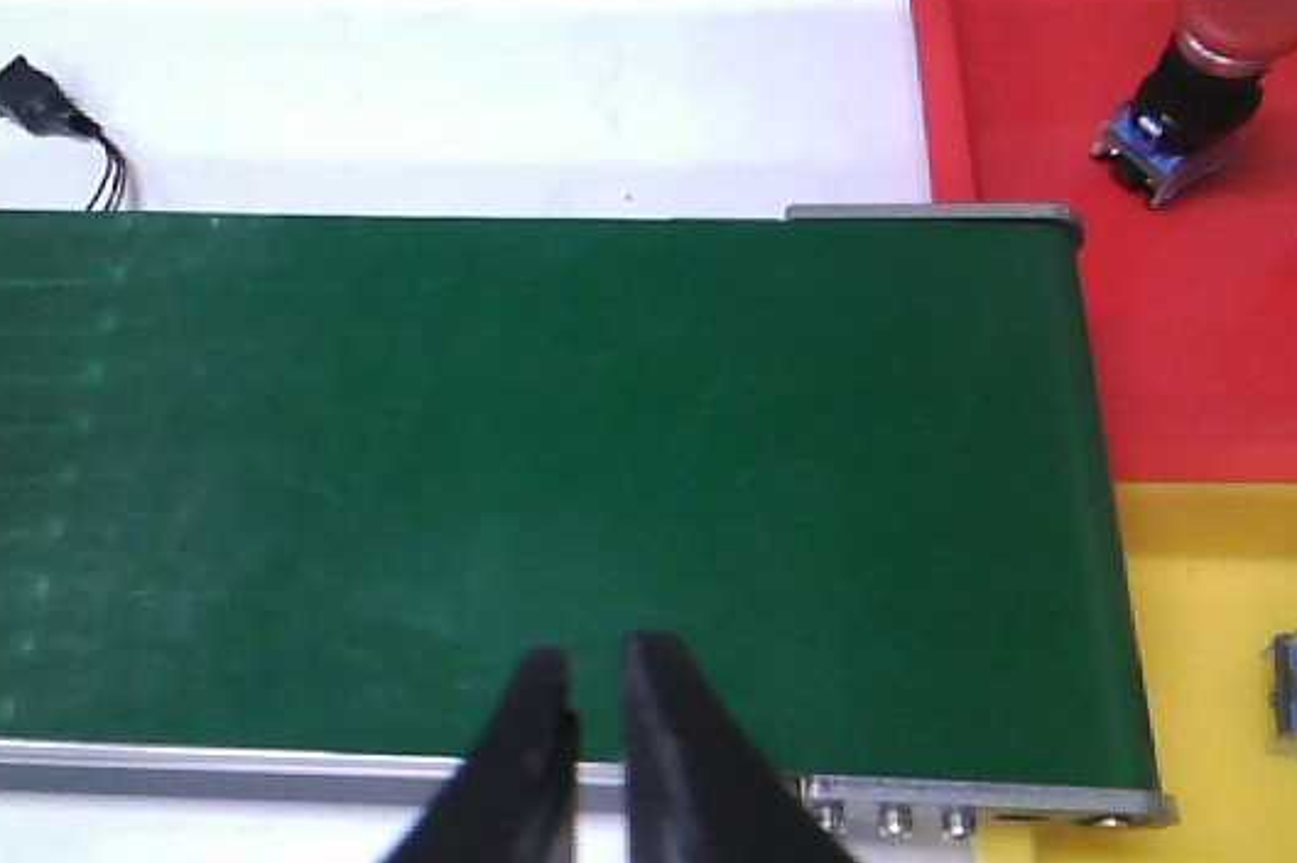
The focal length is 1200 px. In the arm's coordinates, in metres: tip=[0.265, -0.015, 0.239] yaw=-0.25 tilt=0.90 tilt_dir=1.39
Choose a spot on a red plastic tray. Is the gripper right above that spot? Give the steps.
Red plastic tray: pixel (1187, 310)
Going straight down, the gripper lands at: (614, 734)
Offset right in the image ~ 0.165 m
Offset up in the image ~ 0.181 m
Image right, in the arm's axes = (cos(yaw), sin(yaw)) = (cos(-0.25), sin(-0.25)) = (0.969, -0.247)
Image up, in the arm's axes = (-sin(yaw), cos(yaw)) = (0.247, 0.969)
Move = offset right * image right + offset up * image up = 0.165 * (0.969, -0.247) + 0.181 * (0.247, 0.969) = (0.205, 0.135) m
New position = tip + move = (0.265, -0.015) + (0.205, 0.135) = (0.470, 0.120) m
Length of the move = sqrt(0.205**2 + 0.135**2) = 0.245 m
Lined up (within 0.02 m)? 0.245 >= 0.02, so no
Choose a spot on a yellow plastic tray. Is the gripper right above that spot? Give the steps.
Yellow plastic tray: pixel (1187, 655)
Going straight down, the gripper lands at: (614, 734)
Offset right in the image ~ 0.138 m
Offset up in the image ~ 0.072 m
Image right, in the arm's axes = (cos(yaw), sin(yaw)) = (cos(-0.25), sin(-0.25)) = (0.969, -0.247)
Image up, in the arm's axes = (-sin(yaw), cos(yaw)) = (0.247, 0.969)
Move = offset right * image right + offset up * image up = 0.138 * (0.969, -0.247) + 0.072 * (0.247, 0.969) = (0.152, 0.036) m
New position = tip + move = (0.265, -0.015) + (0.152, 0.036) = (0.417, 0.021) m
Length of the move = sqrt(0.152**2 + 0.036**2) = 0.156 m
Lined up (within 0.02 m)? 0.156 >= 0.02, so no
